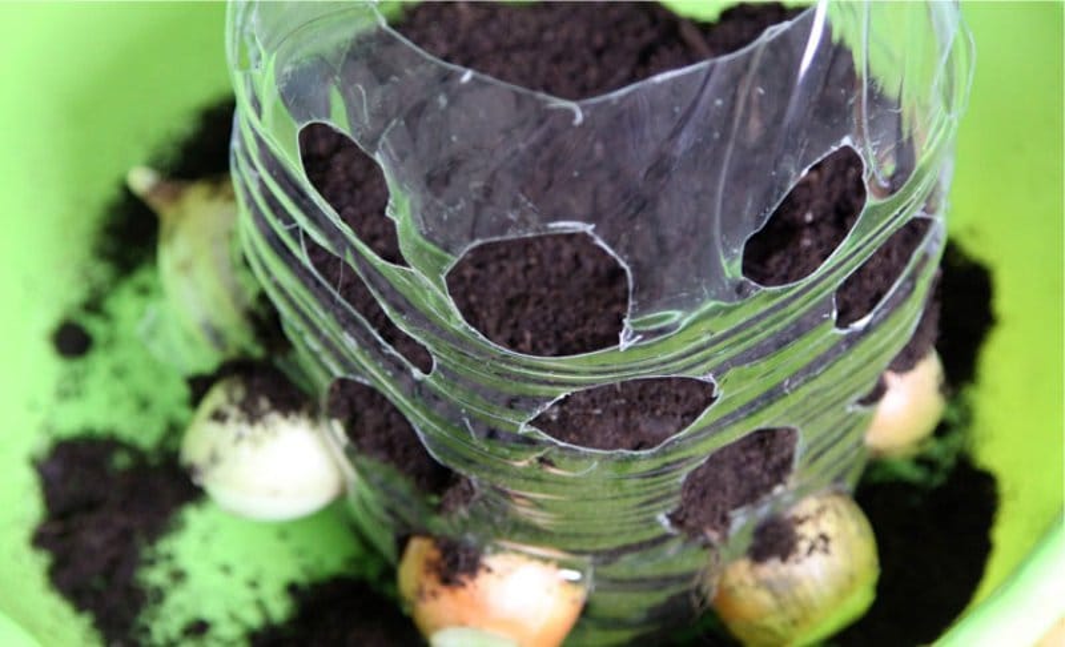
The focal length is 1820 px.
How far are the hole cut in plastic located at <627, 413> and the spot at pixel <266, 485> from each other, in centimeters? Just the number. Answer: 10.1
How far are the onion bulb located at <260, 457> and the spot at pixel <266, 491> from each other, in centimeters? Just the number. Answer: 1.0
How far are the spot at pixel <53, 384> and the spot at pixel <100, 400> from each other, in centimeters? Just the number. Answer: 1.3
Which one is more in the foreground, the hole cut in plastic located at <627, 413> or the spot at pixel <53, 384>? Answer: hole cut in plastic located at <627, 413>
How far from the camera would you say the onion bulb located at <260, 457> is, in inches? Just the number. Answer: 17.3
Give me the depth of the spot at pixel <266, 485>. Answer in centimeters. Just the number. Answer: 44.4
